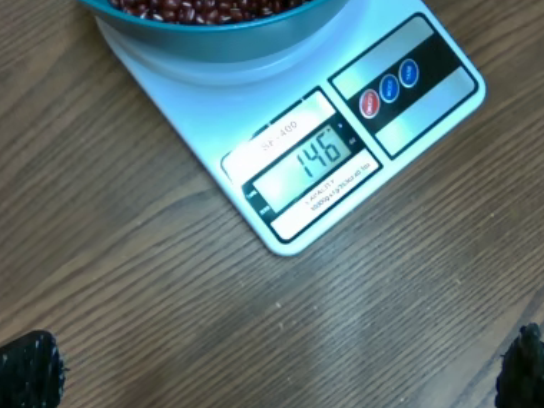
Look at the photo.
Operator question: how far should I jog the arm left/right and up/down to center on the white scale near (401, 22)?
A. left: 2.4in, down: 1.8in
B. left: 2.4in, up: 1.8in
C. right: 2.4in, down: 1.8in
D. right: 2.4in, up: 1.8in
D
What's the depth of the white scale near (401, 22) in this frame?
A. 30.3in
B. 17.5in
C. 10.1in
C
How far does the display near (318, 159) sit to either side of the jaws?
right: 0.6in
I need the approach-axis distance from the fingertips to the display near (318, 159).
A. 10.2in
B. 6.2in
B
